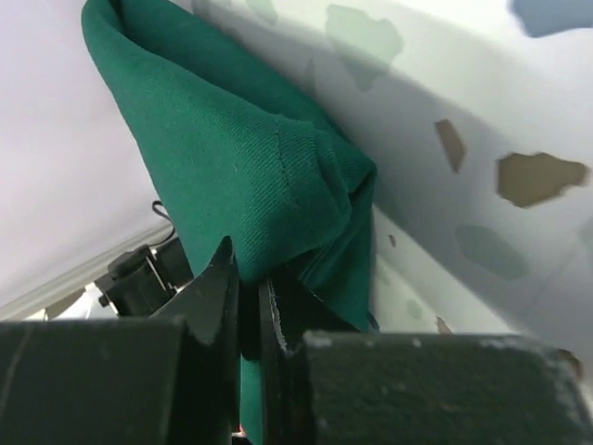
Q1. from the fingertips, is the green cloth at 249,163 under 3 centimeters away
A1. No

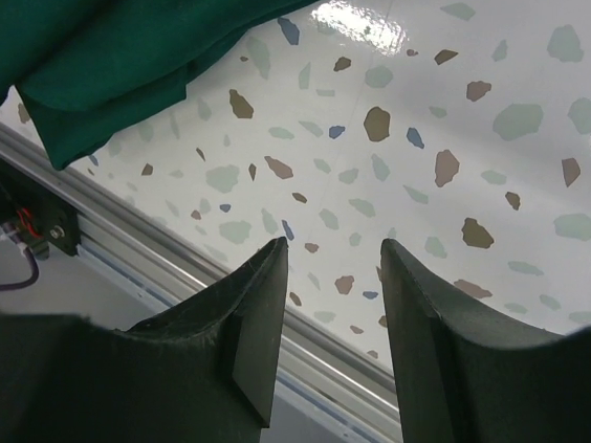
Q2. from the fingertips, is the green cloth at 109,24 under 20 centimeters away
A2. Yes

